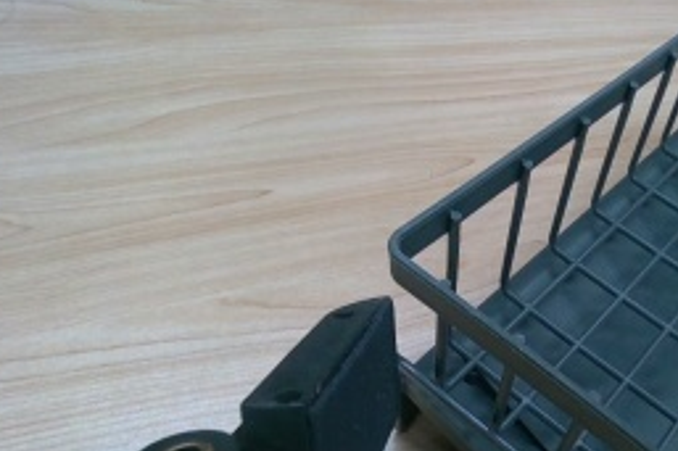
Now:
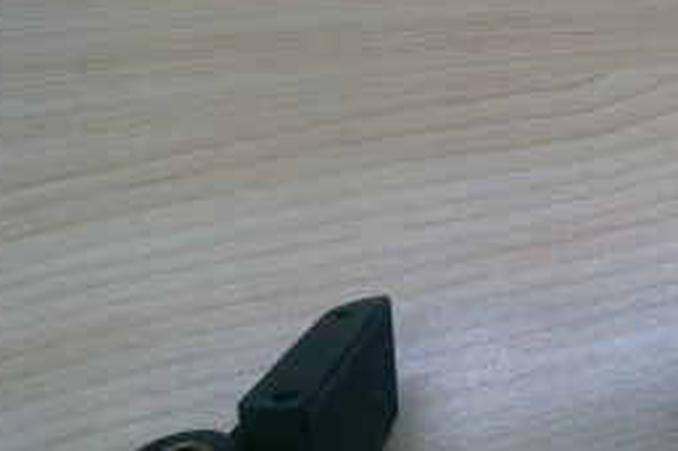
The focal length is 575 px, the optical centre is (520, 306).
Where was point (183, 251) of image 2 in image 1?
out of view
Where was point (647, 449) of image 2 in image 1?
out of view
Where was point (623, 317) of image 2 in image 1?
out of view
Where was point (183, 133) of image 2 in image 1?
out of view
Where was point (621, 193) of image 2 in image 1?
out of view
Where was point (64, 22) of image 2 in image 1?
out of view
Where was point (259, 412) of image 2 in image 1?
on the gripper
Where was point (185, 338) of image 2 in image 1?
out of view
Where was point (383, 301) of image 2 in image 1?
on the gripper
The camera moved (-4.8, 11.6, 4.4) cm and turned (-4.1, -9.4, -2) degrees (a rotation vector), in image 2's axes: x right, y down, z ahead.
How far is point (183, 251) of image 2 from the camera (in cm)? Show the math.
In image 1: out of view, so can't triangulate
Depth ≈ 12.6 cm
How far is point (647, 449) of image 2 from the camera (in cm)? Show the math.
In image 1: out of view, so can't triangulate
Depth ≈ 10.8 cm
